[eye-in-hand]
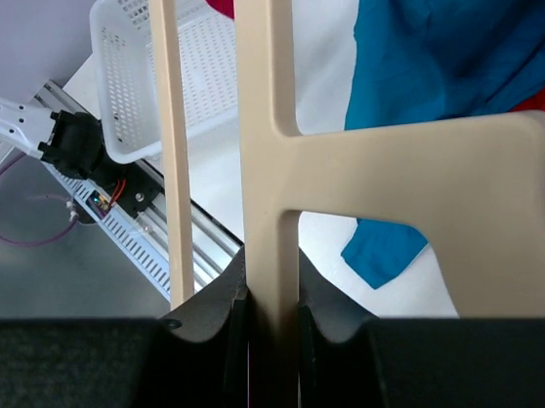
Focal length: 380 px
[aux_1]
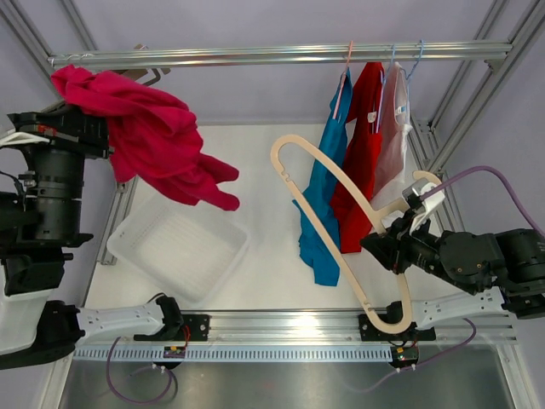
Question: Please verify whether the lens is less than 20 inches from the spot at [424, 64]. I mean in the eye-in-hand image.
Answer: yes

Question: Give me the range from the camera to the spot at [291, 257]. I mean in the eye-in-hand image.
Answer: around 3.7 inches

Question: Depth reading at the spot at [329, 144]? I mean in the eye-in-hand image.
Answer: around 3.1 inches

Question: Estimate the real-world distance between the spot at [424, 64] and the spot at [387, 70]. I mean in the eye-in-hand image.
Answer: around 1.5 inches

